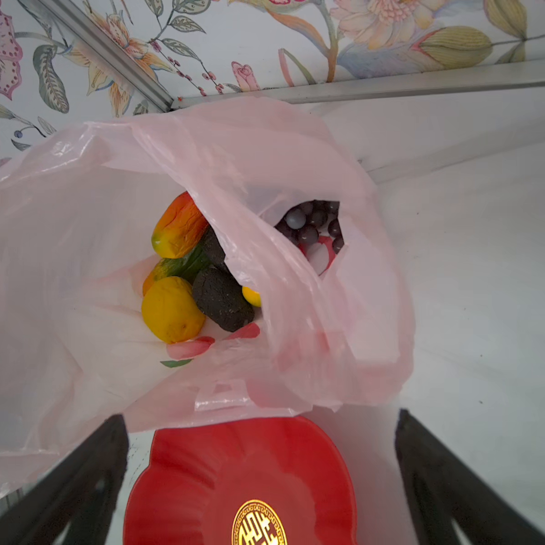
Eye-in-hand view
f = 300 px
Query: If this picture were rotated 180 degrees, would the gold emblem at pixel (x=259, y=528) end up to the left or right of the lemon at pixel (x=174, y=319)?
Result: Left
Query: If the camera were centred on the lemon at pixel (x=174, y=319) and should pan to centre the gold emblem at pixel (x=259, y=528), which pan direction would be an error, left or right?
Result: Left
